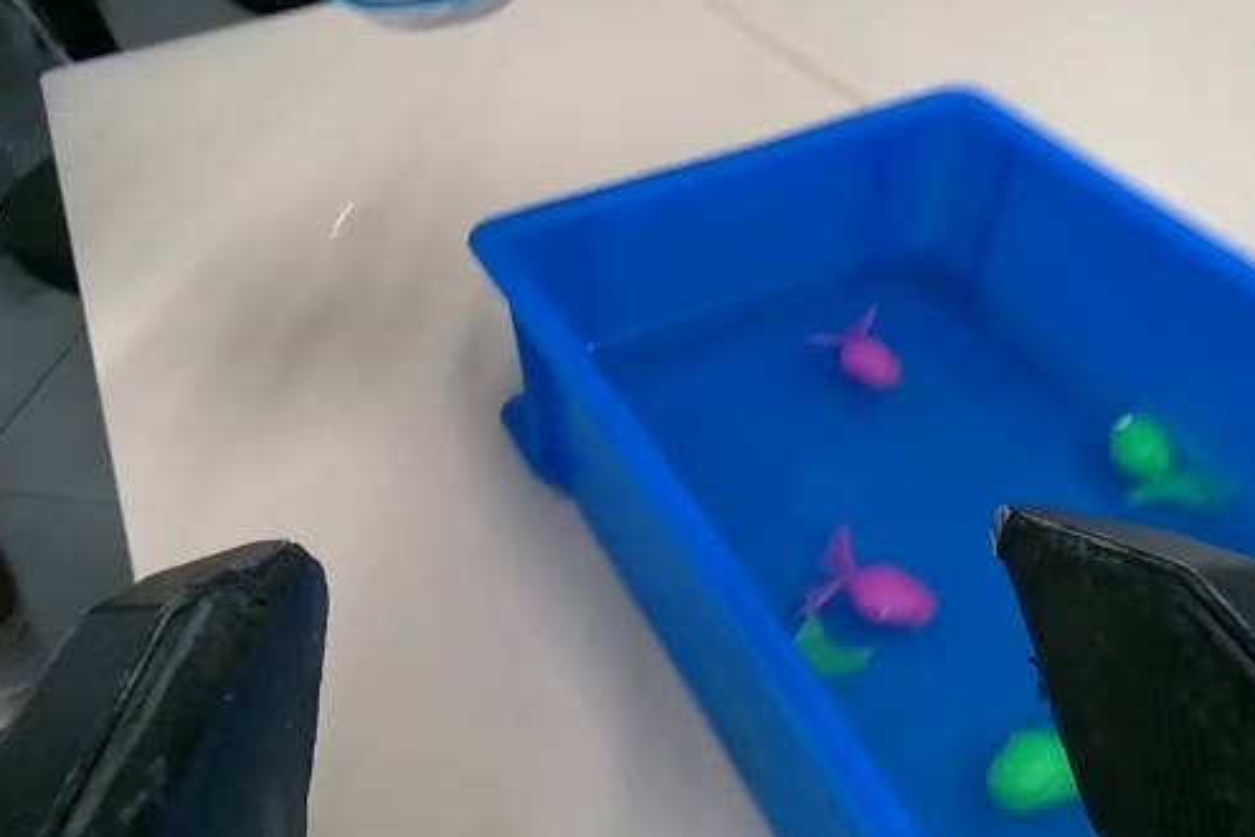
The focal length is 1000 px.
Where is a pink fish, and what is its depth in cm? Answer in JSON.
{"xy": [881, 589], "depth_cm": 28.1}
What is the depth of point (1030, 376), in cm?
34.2
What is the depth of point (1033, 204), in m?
0.334
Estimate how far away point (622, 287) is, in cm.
34.4
